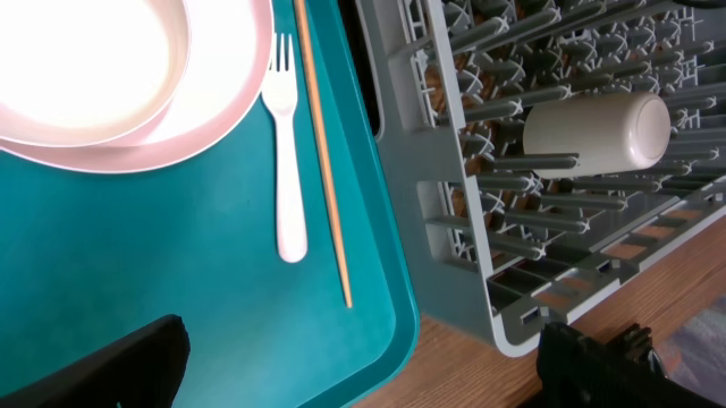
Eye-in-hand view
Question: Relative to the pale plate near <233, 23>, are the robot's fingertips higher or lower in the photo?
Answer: lower

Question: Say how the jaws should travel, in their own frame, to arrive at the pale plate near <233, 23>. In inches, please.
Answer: left by 3.4 inches, up by 2.9 inches, forward by 7.8 inches

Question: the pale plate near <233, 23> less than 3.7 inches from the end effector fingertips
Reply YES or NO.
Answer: NO

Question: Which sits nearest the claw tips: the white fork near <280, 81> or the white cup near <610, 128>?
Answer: the white fork

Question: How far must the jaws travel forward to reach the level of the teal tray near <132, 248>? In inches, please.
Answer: 4.9 inches

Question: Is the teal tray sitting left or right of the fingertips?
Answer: left

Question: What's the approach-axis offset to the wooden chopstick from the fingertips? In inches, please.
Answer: 7.5 inches

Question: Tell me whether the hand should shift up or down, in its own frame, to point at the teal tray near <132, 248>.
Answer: down

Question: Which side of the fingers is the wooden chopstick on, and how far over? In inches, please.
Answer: left by 1.0 inches

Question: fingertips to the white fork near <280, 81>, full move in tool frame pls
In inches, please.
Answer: left by 2.3 inches, up by 1.5 inches, forward by 7.8 inches

